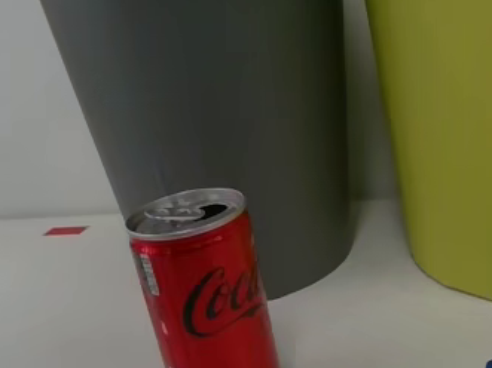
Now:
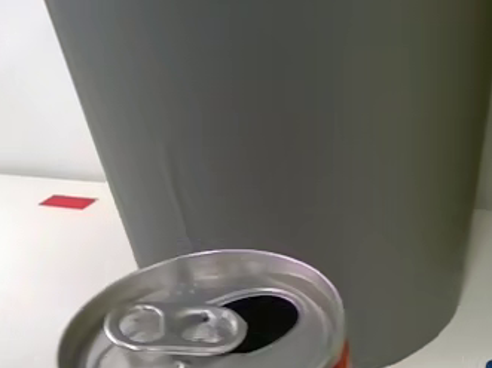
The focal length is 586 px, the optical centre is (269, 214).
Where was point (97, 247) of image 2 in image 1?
[97, 254]
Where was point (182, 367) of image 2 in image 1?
[180, 225]
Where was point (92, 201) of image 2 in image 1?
[84, 228]
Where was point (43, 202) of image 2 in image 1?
[47, 233]
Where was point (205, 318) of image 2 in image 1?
[186, 211]
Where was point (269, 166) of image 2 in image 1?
[213, 165]
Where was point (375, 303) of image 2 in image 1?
[286, 246]
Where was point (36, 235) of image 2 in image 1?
[47, 254]
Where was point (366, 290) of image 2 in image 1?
[279, 237]
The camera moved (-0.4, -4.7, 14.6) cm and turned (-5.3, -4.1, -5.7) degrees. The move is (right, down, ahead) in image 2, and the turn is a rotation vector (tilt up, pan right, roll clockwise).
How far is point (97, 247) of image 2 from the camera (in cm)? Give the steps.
Match in image 1: (97, 254)
Lens distortion: small
With the camera's turn undone = (97, 254) rotated by (5.3, 4.1, 5.7) degrees = (141, 185)
Parallax in y = 185 - 247 = -62 px
Pixels from centre = 185 - 214 = -29 px
Depth = (focal length * move down - pixels from centre * move ahead) / parallax = (586 * (-4.7) - (-29) * 14.6) / (-62) = (-2754.2 - (-423.4)) / (-62) = -2330.8 / (-62) = 37.6 cm
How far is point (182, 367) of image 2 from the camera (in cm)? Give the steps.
Match in image 1: (180, 225)
Lens distortion: small
With the camera's turn undone = (180, 225) rotated by (5.3, 4.1, 5.7) degrees = (224, 164)
Parallax in y = 164 - 367 = -203 px
Pixels from centre = 164 - 214 = -50 px
Depth = (focal length * move down - pixels from centre * move ahead) / parallax = (586 * (-4.7) - (-50) * 14.6) / (-203) = (-2754.2 - (-730)) / (-203) = -2024.2 / (-203) = 10.0 cm
